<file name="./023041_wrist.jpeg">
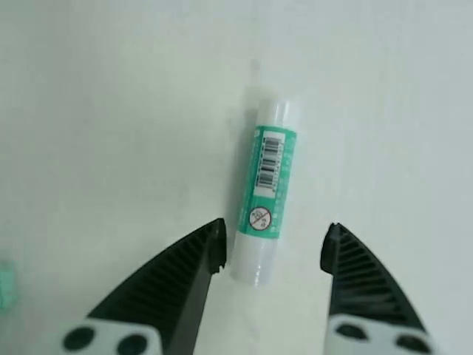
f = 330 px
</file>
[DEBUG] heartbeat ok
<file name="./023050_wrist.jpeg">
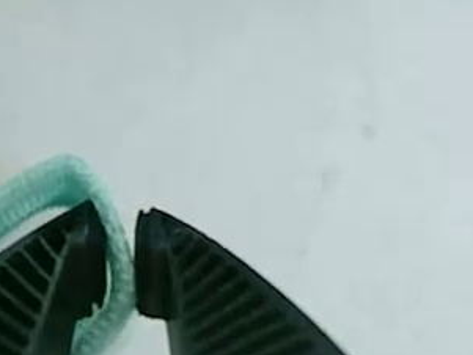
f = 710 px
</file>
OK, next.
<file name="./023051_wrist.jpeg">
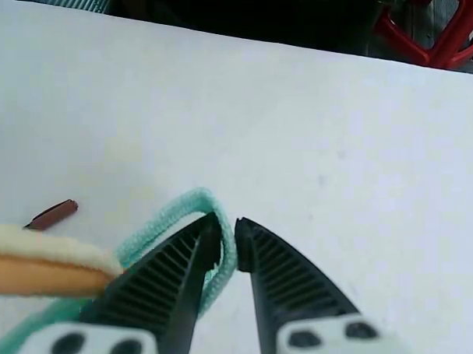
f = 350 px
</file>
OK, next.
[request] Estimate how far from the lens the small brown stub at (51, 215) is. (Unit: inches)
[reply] 12.2 inches
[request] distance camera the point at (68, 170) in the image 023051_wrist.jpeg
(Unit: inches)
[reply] 13.0 inches
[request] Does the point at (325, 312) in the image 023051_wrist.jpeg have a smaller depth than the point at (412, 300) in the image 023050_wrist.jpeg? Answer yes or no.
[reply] yes
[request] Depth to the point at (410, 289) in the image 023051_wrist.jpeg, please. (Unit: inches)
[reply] 11.7 inches
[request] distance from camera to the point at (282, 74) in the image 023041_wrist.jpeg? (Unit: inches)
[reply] 7.9 inches
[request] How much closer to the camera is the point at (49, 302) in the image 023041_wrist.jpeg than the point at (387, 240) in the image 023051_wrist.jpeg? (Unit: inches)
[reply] 4.2 inches
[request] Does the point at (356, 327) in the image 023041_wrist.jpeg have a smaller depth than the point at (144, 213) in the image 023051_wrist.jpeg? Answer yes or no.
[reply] yes
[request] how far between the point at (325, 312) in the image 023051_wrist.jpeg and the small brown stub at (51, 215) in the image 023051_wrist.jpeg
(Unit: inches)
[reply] 11.4 inches
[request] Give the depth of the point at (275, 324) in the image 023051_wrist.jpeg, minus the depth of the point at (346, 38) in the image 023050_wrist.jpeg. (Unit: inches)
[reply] -11.5 inches
